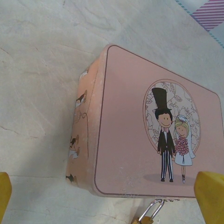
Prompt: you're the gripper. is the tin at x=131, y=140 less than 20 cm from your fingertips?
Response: yes

